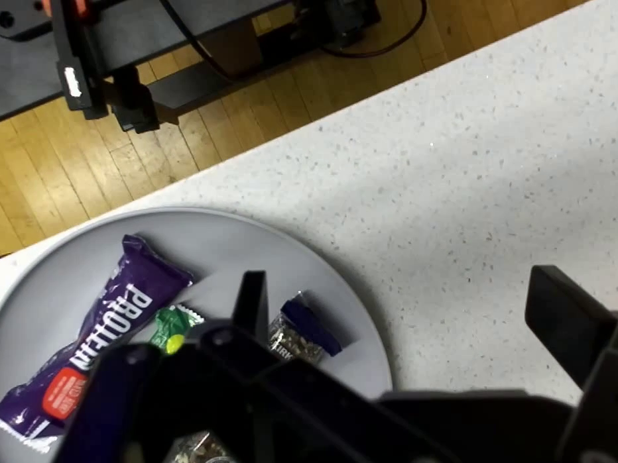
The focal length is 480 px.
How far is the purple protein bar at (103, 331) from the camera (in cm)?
29.7
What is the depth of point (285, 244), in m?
0.30
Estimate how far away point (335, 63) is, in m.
1.12
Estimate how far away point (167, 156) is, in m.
1.16
